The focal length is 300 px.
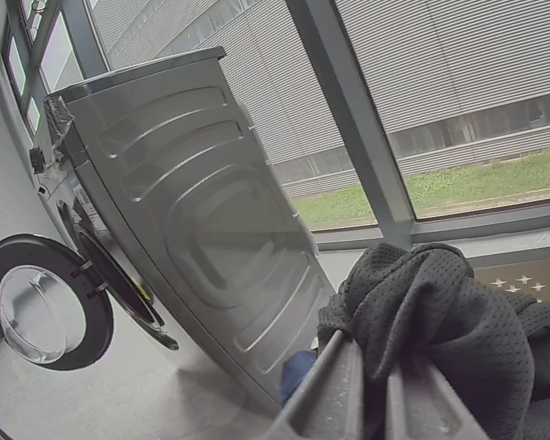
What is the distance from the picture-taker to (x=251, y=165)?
722mm

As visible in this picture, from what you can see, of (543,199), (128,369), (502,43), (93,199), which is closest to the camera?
(93,199)

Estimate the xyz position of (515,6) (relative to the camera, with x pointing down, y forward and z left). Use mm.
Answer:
(-560, 498, -608)

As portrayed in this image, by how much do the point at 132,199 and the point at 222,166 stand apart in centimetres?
20.6

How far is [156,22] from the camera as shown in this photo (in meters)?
1.268

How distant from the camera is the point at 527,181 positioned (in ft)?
2.458

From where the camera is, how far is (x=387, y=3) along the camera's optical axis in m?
0.704

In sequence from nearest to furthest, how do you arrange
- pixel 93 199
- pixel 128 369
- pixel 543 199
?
1. pixel 93 199
2. pixel 543 199
3. pixel 128 369

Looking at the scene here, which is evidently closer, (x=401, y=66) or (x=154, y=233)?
(x=154, y=233)

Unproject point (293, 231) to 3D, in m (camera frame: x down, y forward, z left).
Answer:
(0.031, 0.800, -0.046)

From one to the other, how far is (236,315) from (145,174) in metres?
0.331

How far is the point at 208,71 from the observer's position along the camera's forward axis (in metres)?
0.644

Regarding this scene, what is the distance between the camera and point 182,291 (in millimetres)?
581

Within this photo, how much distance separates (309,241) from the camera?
0.840 meters

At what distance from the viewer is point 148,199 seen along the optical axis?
55.1 centimetres

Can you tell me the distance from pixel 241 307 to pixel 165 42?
4.194 ft

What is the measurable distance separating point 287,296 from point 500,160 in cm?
77.1

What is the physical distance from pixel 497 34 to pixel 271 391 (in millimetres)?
1099

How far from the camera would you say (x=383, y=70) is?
0.836 meters

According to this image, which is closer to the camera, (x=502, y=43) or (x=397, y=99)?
(x=502, y=43)

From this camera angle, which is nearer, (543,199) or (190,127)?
(190,127)

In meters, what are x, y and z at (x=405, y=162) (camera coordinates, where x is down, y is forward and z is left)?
(-0.195, 0.978, -0.450)

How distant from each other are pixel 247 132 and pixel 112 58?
151.9 cm
